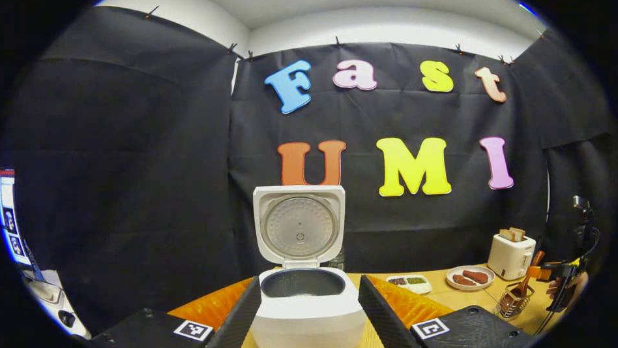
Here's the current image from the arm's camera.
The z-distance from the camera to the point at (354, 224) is 0.860 m.
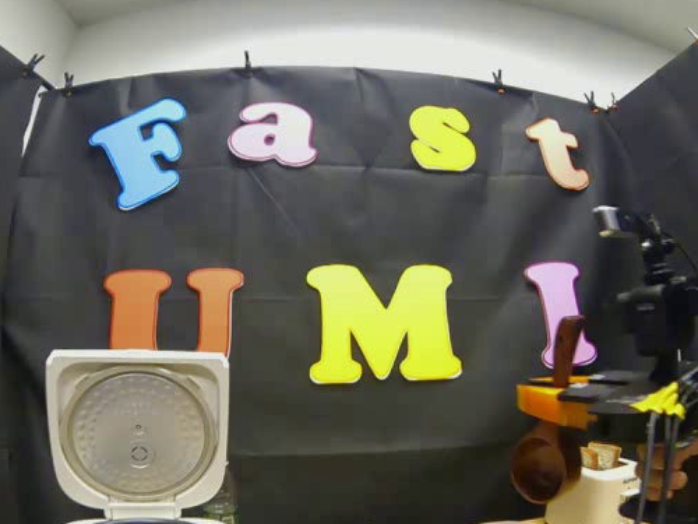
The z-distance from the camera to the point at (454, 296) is 1.010 m.
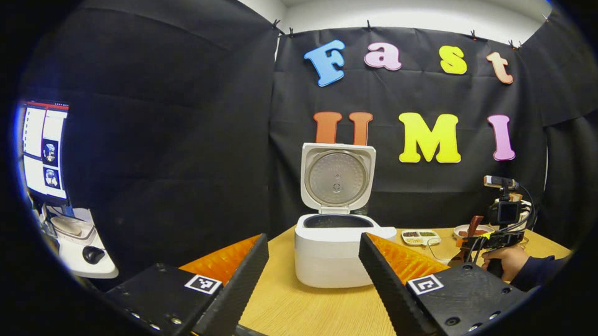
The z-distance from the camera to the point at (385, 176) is 0.918 m.
